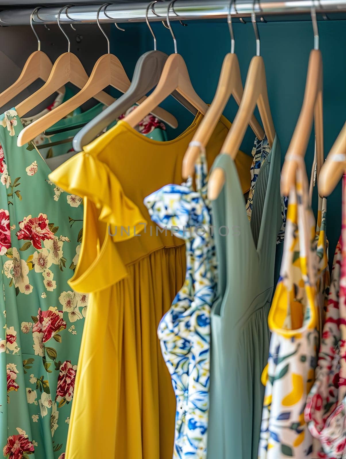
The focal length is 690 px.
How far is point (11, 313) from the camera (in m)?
1.223
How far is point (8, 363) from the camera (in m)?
1.233
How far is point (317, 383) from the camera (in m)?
0.934
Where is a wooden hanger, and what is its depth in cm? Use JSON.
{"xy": [245, 115], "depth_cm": 99.1}
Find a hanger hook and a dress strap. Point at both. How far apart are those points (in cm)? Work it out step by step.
Hanger hook: pixel (100, 27), depth: about 121.5 cm
Dress strap: pixel (200, 165), depth: about 97.7 cm
Offset across the image: about 31.3 cm
Depth offset = 121.5 - 97.7 = 23.8 cm
Total distance = sqrt(offset across the image^2 + depth offset^2) = sqrt(31.3^2 + 23.8^2) = 39.3 cm
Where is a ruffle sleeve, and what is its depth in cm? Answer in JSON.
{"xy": [98, 220], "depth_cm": 106.5}
